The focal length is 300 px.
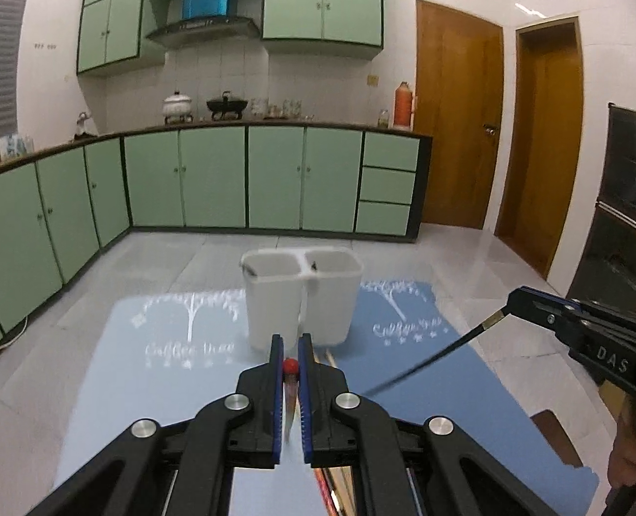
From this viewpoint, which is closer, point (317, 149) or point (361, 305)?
point (361, 305)

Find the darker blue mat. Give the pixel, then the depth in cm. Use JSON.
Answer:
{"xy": [408, 348], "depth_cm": 42.4}

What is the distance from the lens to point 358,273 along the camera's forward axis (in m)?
0.370

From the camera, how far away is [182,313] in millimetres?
448

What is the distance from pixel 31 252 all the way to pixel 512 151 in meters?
3.497

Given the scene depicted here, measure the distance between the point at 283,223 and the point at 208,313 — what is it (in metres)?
1.618

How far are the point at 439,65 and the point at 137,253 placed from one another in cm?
274.1

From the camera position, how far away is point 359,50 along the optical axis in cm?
172.8

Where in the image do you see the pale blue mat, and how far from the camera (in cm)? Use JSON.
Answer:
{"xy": [172, 373], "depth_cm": 33.8}

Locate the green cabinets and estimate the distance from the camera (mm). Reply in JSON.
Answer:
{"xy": [211, 177], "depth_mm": 1871}

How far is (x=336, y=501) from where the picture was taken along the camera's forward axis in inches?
8.36

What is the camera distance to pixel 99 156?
4.868ft

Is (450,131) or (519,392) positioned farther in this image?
(450,131)

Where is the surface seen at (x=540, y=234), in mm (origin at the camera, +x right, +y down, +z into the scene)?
(1927, -210, 2073)

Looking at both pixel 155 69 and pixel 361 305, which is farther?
pixel 155 69

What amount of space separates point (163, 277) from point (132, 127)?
5.360ft

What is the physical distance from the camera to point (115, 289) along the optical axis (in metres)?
1.324

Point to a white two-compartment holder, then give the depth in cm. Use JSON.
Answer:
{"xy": [302, 302], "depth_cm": 37.4}

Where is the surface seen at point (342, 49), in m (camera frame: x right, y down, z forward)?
(0.207, -1.464, 1.751)

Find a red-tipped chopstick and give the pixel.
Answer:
[290, 366]

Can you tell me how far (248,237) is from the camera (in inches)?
79.47

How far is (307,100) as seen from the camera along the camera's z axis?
2143 millimetres
